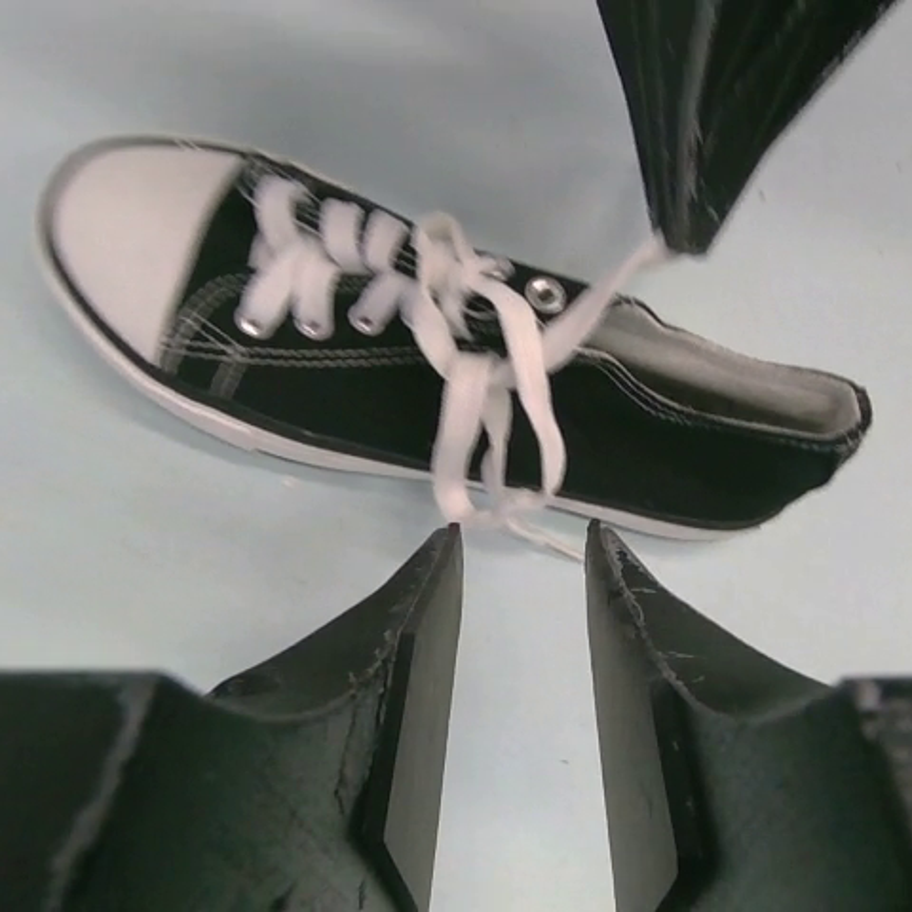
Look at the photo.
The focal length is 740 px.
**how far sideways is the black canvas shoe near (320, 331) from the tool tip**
left by 6.1 cm

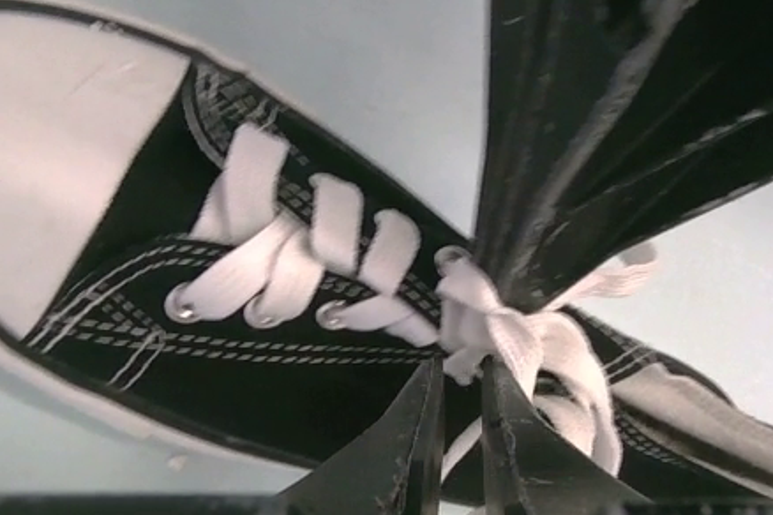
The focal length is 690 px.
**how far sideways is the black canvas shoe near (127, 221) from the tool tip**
left by 6.9 cm

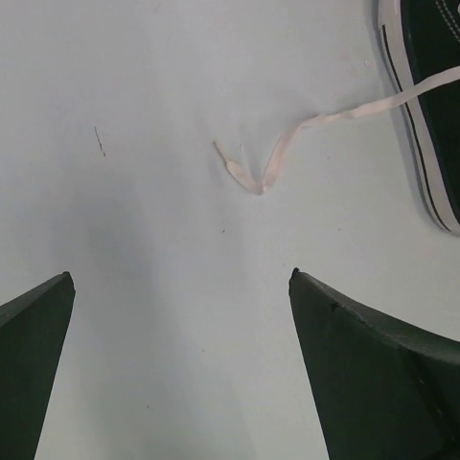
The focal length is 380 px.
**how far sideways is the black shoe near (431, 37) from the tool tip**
right by 17.7 cm

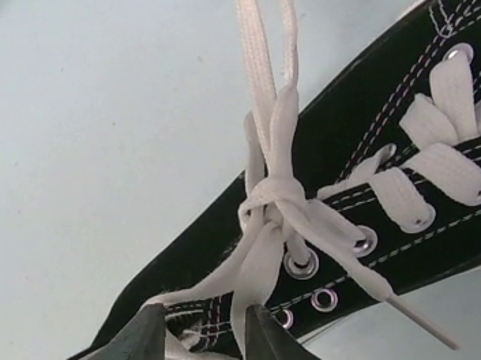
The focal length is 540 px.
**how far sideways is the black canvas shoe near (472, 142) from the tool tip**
right by 6.8 cm

